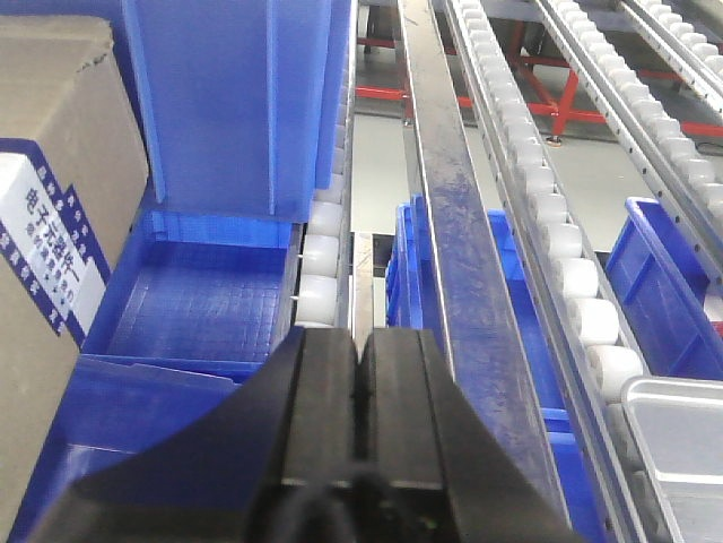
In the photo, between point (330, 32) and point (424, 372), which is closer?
point (424, 372)

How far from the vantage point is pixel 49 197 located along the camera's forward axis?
21.7cm

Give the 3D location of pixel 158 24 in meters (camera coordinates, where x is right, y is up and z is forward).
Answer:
(-0.085, 0.099, 0.254)

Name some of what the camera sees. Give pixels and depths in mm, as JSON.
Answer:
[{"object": "tray", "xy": [685, 442], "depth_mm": 281}]

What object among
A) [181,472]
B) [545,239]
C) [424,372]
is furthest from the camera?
[545,239]

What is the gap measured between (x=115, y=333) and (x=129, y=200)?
662 mm

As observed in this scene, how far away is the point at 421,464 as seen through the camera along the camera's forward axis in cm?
7.5

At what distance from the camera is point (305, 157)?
0.322 m

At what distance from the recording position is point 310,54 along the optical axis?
273mm

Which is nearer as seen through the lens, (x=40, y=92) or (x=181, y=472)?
(x=181, y=472)

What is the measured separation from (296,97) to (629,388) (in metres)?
0.216

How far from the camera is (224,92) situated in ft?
0.925

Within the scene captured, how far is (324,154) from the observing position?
13.83 inches

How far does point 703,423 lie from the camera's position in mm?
272

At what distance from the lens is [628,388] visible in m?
0.272

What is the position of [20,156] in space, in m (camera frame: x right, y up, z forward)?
(-0.115, 0.031, 0.199)

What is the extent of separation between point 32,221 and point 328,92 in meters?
0.163

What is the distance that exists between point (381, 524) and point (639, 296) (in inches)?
36.59
